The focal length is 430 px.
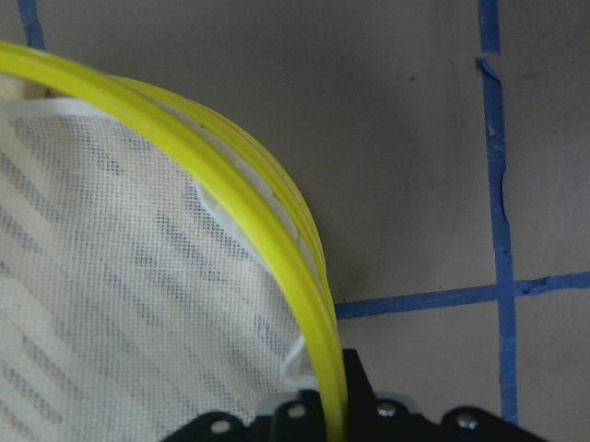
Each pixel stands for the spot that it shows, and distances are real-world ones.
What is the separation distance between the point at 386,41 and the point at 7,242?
0.197 meters

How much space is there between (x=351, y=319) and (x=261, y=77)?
0.481 feet

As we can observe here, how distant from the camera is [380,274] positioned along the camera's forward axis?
249 mm

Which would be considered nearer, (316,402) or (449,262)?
(316,402)

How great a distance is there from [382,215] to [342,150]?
0.043 metres

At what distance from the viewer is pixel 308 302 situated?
118mm

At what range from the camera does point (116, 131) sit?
0.141 metres

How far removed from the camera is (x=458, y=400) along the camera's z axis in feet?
0.861

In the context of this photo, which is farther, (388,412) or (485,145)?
(485,145)

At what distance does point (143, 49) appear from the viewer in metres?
0.229

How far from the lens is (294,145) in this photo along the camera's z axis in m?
0.237

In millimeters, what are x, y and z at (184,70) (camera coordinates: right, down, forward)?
(-60, -81, 231)

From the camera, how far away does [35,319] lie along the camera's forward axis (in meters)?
0.162

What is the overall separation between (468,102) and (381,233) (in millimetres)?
85

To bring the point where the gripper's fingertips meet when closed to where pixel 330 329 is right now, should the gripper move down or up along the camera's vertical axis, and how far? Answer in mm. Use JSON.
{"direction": "up", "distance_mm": 27}

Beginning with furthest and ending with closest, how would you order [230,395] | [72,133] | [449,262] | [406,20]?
[449,262] → [406,20] → [230,395] → [72,133]

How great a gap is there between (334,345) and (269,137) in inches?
5.59

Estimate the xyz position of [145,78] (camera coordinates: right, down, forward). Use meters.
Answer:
(-0.082, -0.077, 0.232)

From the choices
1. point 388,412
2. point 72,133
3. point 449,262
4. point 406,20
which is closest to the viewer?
point 388,412

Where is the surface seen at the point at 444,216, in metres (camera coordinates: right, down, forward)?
(0.084, -0.002, 0.243)

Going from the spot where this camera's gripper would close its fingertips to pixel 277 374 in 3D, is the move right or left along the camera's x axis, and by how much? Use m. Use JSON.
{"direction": "left", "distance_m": 0.019}

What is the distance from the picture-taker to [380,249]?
0.246 metres

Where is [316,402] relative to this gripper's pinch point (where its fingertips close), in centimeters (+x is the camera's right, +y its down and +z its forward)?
(-0.6, -0.7, -4.0)

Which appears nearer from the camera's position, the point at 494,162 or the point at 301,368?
the point at 301,368

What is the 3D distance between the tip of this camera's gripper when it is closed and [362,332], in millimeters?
100

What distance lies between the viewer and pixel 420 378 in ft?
0.854

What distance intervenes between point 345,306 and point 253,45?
6.08 inches
